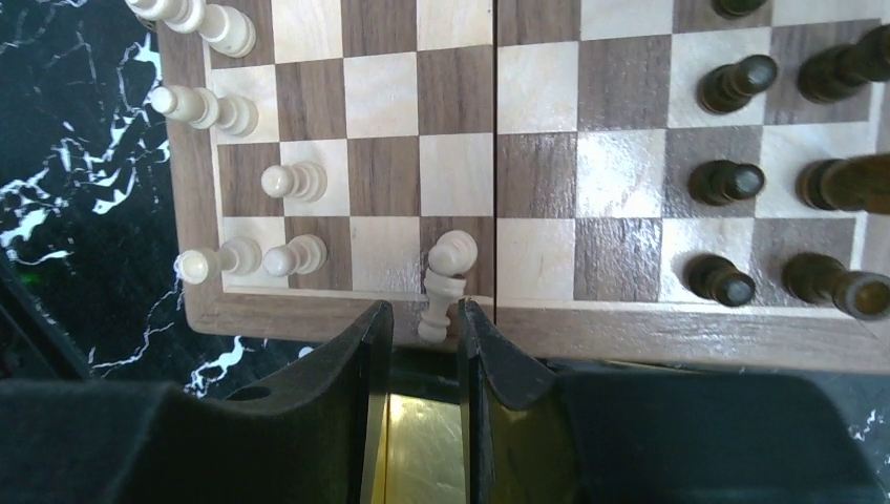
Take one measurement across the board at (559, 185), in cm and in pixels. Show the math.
Actual span ≈ 24.1 cm
Opposite edges: (174, 185), (792, 185)
Span in pixels = 792 - 174 = 618 px
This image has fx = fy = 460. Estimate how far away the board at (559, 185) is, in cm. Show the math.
Depth = focal length × actual span / span in pixels = 460 × 24.1 / 618 = 17.9 cm
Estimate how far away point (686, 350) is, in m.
0.165
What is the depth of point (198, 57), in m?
0.188
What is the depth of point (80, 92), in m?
0.232
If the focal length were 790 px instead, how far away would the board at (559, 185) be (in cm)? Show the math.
Depth = focal length × actual span / span in pixels = 790 × 24.1 / 618 = 30.8 cm
